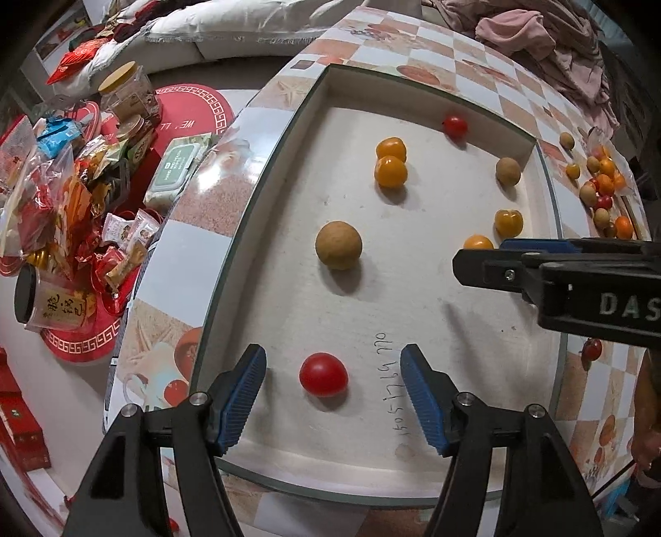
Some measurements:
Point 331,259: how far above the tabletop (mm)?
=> 21 millimetres
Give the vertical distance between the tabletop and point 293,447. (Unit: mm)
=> 0 millimetres
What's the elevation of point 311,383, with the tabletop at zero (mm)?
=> 22 millimetres
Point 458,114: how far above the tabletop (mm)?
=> 17 millimetres
